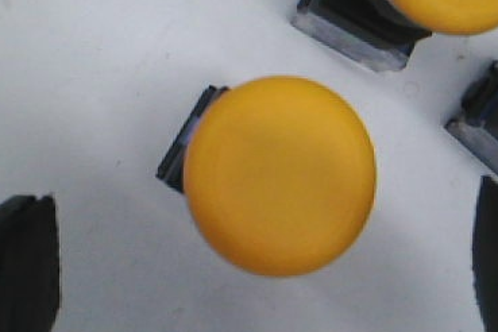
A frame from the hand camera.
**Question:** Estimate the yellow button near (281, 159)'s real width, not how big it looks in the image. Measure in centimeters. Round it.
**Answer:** 4 centimeters

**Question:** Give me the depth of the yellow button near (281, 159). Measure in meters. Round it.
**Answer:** 0.13 meters

